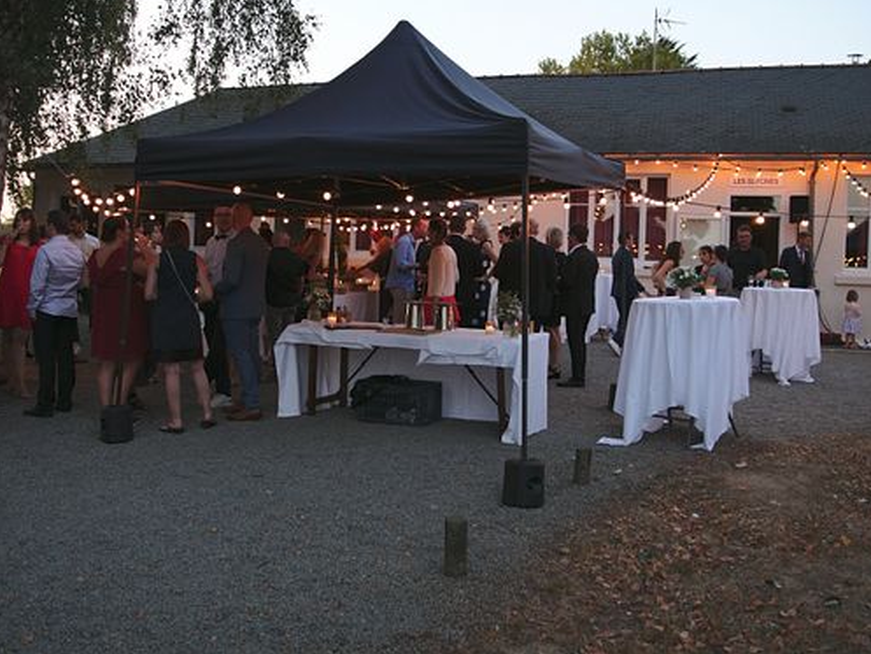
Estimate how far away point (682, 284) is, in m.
8.461
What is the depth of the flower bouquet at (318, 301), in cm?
899.2
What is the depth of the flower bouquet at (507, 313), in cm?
825.8
